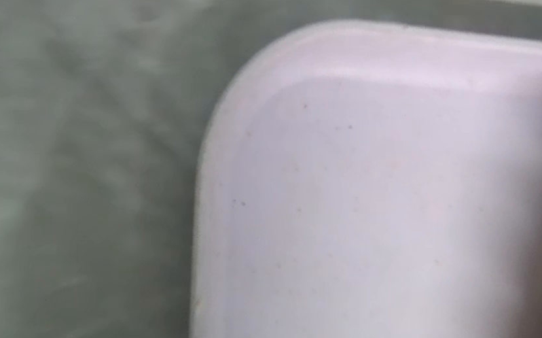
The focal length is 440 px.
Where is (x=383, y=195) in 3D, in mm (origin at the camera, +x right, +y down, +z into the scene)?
(27, 6, 116)

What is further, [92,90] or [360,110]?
[360,110]

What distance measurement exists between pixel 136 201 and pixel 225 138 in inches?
0.95

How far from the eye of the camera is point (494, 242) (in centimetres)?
12.5

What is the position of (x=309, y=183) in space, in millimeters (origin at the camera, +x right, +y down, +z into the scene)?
(8, 3, 109)

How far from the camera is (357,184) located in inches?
4.49

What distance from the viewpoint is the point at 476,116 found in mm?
124

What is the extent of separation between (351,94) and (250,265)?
47mm

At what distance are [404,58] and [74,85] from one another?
0.08m

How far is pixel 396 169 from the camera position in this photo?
11.8 cm

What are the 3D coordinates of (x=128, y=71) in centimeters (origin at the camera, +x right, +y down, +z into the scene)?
(-3.3, -2.1, 9.5)

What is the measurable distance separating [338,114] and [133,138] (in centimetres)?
5.1

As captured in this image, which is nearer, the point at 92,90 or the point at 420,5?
the point at 92,90

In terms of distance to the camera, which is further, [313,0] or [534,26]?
[534,26]

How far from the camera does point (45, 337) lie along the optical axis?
0.286 ft

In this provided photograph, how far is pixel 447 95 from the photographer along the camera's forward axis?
0.401 ft

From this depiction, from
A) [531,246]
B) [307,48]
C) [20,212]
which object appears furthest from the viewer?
[531,246]

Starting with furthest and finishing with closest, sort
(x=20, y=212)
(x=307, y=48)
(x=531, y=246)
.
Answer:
(x=531, y=246) > (x=307, y=48) > (x=20, y=212)

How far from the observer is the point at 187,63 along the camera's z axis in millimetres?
100

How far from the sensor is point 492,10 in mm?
129

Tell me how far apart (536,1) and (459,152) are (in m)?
0.05

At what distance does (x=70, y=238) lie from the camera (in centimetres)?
8.9

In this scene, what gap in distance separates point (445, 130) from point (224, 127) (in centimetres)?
5.9
